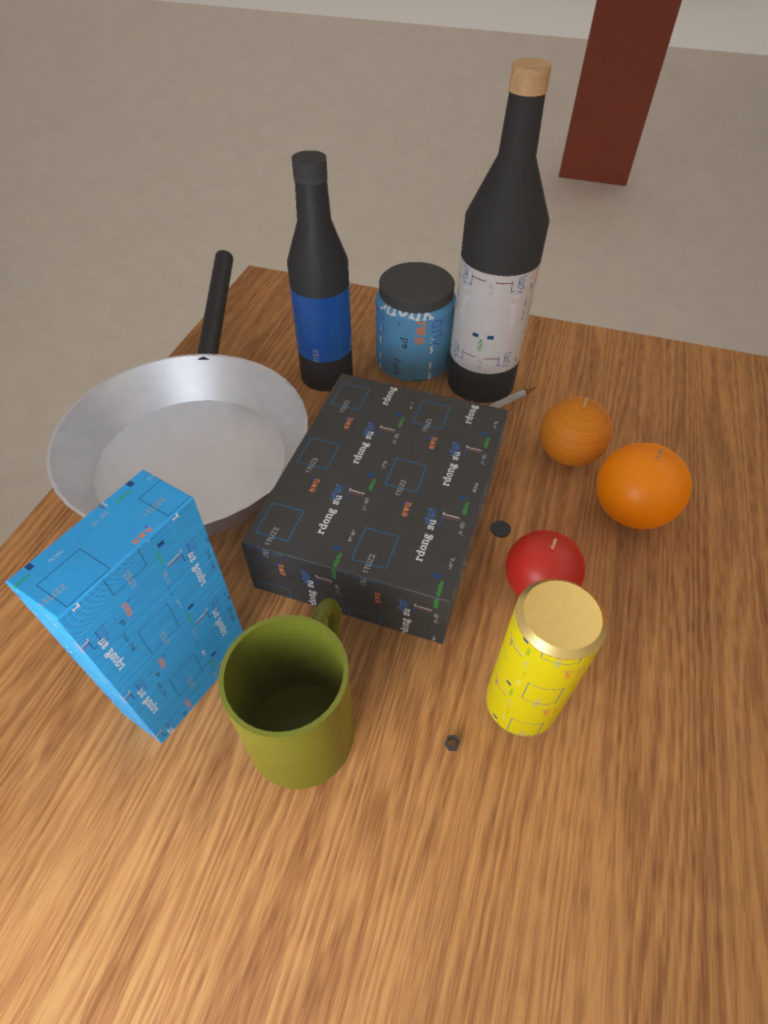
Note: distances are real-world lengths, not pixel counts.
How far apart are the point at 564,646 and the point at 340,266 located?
1.367 ft

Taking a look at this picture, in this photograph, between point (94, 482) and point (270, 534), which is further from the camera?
point (94, 482)

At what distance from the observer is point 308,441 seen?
533mm

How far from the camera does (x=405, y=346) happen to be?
64.6cm

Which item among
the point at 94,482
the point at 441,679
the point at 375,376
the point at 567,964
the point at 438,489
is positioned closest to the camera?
the point at 567,964

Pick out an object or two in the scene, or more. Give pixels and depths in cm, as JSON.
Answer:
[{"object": "coin", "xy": [500, 529], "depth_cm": 55.3}, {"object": "box", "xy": [379, 506], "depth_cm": 48.6}]

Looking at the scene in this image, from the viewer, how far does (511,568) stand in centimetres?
48.3

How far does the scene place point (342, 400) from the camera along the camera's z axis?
567mm

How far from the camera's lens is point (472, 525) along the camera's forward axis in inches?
18.68

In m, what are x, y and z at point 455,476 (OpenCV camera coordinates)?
(0.060, -0.030, 0.507)

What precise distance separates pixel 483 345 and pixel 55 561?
17.58 inches

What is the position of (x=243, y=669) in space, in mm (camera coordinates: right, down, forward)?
(-91, 102, 390)

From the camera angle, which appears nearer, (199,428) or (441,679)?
(441,679)

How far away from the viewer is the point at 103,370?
1.679 metres

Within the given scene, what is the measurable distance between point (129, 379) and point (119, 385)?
0.040 ft

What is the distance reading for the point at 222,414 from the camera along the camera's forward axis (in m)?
0.646

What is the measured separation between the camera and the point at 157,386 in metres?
0.645

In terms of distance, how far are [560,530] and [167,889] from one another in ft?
1.346
